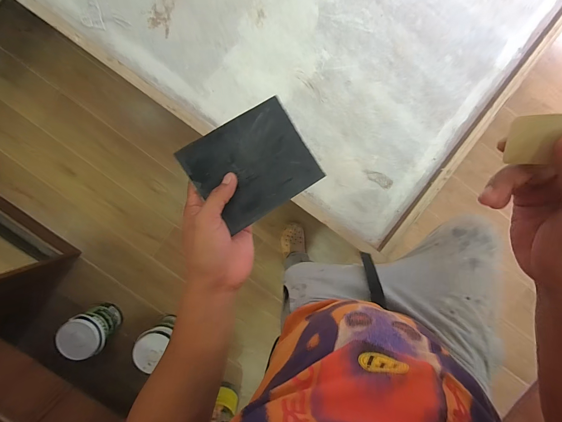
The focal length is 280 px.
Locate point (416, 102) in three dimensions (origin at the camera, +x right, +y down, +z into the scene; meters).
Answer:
(0.486, -0.389, 1.016)

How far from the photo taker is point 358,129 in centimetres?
101.8

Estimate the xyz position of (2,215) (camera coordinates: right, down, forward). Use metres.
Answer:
(-1.303, 0.022, 1.327)

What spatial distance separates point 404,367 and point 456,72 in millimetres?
1107

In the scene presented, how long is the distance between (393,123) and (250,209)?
2.885 feet

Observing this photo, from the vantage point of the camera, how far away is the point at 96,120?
1.399m

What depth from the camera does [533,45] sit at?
3.251 ft

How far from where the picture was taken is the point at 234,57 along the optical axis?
99.7cm

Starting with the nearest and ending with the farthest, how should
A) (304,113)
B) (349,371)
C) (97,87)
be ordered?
(349,371) < (304,113) < (97,87)

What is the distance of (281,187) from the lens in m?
0.337

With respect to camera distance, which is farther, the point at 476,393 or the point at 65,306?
the point at 65,306

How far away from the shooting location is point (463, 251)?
595 mm

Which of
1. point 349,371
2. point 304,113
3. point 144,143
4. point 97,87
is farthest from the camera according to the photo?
point 144,143

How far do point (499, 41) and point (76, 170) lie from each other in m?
1.884

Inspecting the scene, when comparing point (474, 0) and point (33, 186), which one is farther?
point (33, 186)

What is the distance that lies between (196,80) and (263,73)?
0.775 ft

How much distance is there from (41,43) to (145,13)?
0.838m

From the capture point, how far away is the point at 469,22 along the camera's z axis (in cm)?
101.0

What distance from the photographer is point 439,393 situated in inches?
11.46

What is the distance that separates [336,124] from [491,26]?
0.654 metres

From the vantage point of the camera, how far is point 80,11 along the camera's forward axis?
98.9 cm

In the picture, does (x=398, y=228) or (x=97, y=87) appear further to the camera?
(x=97, y=87)

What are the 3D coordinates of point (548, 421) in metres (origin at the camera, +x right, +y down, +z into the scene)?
(0.269, 0.212, 0.285)
